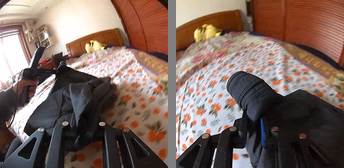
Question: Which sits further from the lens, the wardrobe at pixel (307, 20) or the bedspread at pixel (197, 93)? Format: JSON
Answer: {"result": "wardrobe"}

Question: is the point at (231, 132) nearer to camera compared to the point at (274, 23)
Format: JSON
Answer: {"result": true}

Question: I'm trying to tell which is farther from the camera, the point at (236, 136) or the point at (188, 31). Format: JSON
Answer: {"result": "point at (188, 31)"}

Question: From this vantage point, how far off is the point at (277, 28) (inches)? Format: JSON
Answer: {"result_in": 34.8}

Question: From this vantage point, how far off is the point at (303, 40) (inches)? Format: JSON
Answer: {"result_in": 26.8}

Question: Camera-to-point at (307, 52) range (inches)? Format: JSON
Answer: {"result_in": 20.6}

